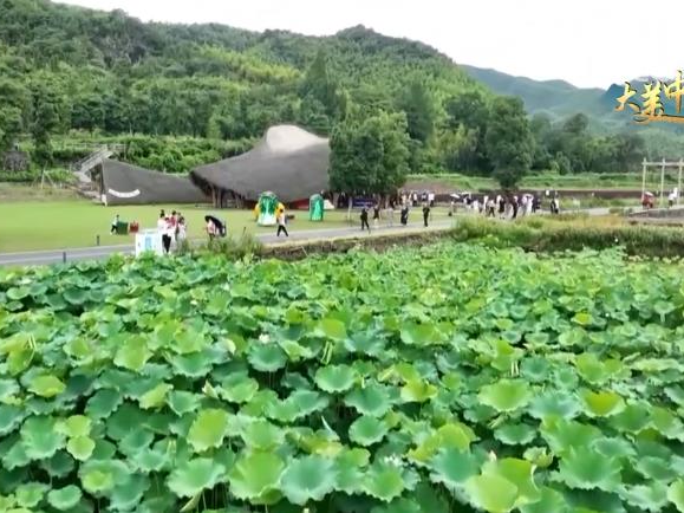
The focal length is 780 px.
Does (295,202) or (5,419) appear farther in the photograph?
(295,202)

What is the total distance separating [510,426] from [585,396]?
1.34 ft

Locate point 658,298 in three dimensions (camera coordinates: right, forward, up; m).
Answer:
(2.72, 6.95, -0.36)

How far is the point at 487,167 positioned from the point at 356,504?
6533cm

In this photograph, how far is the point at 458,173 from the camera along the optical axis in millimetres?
64727

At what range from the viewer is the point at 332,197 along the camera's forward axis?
1530 inches

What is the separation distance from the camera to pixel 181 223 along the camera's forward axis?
781 inches

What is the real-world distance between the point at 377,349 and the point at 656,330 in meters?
2.41

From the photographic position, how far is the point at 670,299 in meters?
7.02

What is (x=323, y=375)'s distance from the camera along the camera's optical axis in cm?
360

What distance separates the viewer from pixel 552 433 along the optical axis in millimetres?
2983

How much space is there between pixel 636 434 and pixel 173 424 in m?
1.86

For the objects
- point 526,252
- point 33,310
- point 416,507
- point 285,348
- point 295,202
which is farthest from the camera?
point 295,202

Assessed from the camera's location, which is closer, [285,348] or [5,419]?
[5,419]

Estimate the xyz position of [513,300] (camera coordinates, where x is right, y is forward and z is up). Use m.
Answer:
(1.44, 6.71, -0.37)

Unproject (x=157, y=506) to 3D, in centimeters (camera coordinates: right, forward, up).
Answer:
(-61, 257, -83)

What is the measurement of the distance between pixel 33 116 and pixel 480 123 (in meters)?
38.6

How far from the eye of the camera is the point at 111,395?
3427 mm

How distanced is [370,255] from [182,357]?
10024 millimetres

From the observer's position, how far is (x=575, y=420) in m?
3.35

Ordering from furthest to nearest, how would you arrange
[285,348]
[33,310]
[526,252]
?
[526,252]
[33,310]
[285,348]

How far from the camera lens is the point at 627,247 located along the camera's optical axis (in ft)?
60.9
